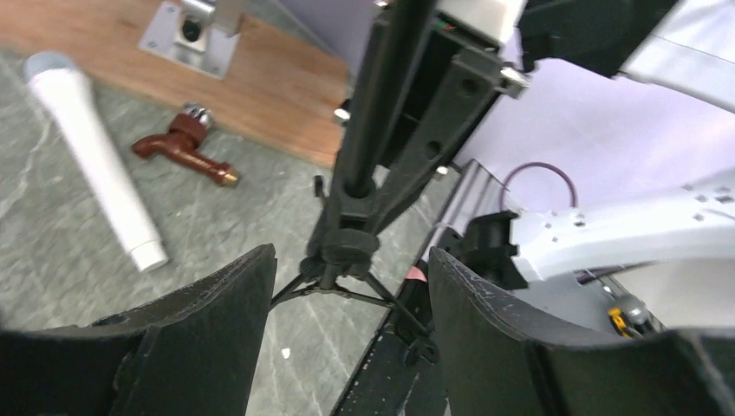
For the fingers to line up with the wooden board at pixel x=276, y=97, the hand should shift 0.121 m left.
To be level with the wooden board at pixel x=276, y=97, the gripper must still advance 0.364 m.
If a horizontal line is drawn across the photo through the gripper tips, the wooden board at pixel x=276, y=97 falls above it.
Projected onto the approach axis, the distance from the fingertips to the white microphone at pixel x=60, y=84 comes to 0.226 m.
